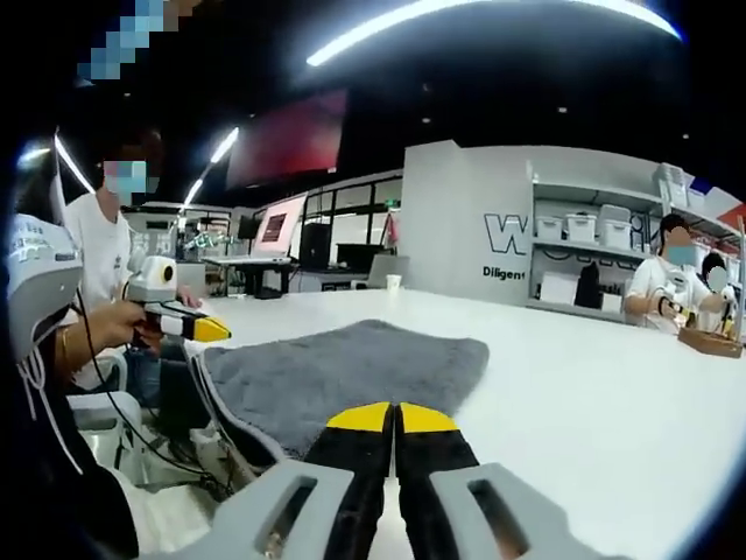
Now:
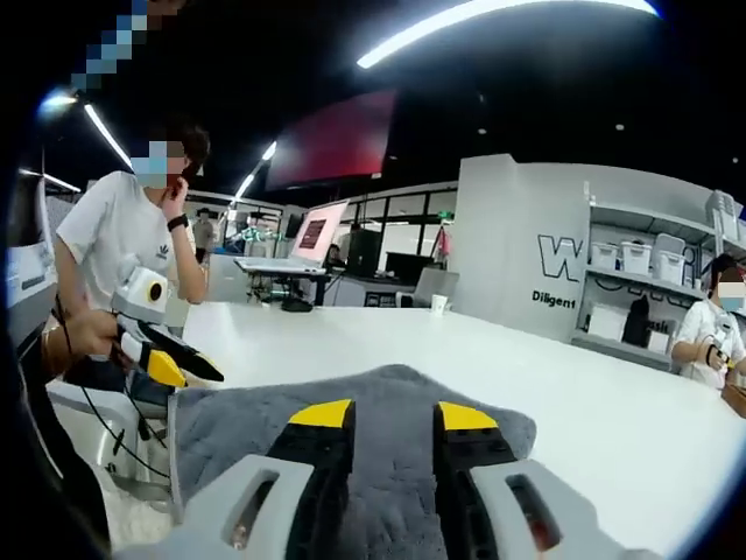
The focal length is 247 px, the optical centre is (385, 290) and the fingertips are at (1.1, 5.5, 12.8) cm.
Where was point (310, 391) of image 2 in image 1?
[307, 340]
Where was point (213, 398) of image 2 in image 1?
[233, 351]
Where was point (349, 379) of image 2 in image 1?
[334, 331]
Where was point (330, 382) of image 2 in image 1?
[319, 334]
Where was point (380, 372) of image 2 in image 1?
[359, 325]
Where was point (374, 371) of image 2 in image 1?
[353, 325]
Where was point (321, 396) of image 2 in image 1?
[316, 344]
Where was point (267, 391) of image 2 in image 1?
[272, 345]
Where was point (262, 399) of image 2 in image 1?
[271, 350]
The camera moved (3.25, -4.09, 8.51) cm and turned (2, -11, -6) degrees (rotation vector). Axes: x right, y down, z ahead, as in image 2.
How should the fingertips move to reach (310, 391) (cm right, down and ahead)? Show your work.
Match in image 1: (307, 340)
Lens distortion: too large to triangulate
Depth ≈ 27.6 cm
Right of the camera ≈ -9.2 cm
Down from the camera ≈ 12.4 cm
From the fingertips = (right, down, depth) − fingertips = (-9.2, 12.4, 27.6) − (1.1, 5.5, 12.8) = (-10.3, 6.9, 14.8) cm
Between the fingers? no
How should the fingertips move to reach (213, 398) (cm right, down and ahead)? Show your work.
Match in image 1: (233, 351)
Lens distortion: too large to triangulate
Depth ≈ 18.6 cm
Right of the camera ≈ -17.2 cm
Down from the camera ≈ 10.8 cm
From the fingertips = (right, down, depth) − fingertips = (-17.2, 10.8, 18.6) − (1.1, 5.5, 12.8) = (-18.3, 5.3, 5.8) cm
Between the fingers? no
